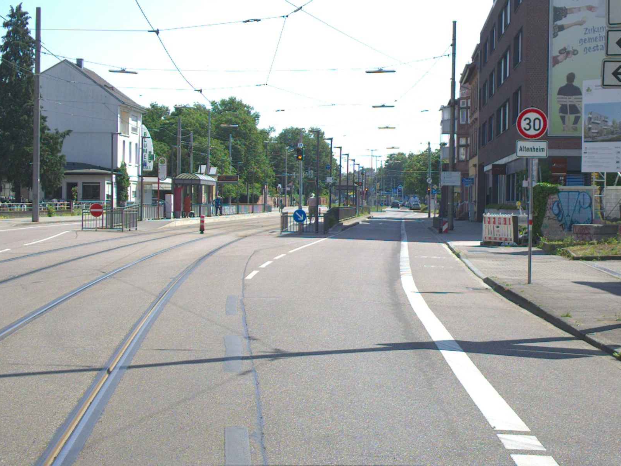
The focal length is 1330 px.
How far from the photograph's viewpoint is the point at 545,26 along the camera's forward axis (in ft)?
207

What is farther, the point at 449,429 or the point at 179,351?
the point at 179,351

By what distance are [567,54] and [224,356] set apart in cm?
5251

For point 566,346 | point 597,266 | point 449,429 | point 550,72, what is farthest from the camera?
point 550,72

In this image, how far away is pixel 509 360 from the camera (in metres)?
13.3

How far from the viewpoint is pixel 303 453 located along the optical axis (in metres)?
8.00

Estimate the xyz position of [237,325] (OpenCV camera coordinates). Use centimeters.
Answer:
(-89, 112, 1630)

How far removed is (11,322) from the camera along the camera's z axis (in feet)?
52.2

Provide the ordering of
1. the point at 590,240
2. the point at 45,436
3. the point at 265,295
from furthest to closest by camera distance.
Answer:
1. the point at 590,240
2. the point at 265,295
3. the point at 45,436

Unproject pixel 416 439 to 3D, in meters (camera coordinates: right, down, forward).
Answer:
(0.70, 1.35, 8.73)

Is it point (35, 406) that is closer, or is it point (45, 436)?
point (45, 436)

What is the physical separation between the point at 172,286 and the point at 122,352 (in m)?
9.64

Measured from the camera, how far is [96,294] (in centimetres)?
2076

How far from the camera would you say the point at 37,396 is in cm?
1014

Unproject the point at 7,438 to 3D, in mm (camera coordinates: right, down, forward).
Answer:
(-1908, 1284, 8382)

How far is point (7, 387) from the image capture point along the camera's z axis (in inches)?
415

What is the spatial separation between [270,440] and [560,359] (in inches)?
233

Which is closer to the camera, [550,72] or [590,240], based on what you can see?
[590,240]

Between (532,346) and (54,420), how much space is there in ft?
23.3

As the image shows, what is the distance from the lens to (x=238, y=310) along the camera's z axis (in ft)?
59.7

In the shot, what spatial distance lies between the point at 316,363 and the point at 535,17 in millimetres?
54313

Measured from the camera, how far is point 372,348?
1392cm

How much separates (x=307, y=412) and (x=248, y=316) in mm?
7826
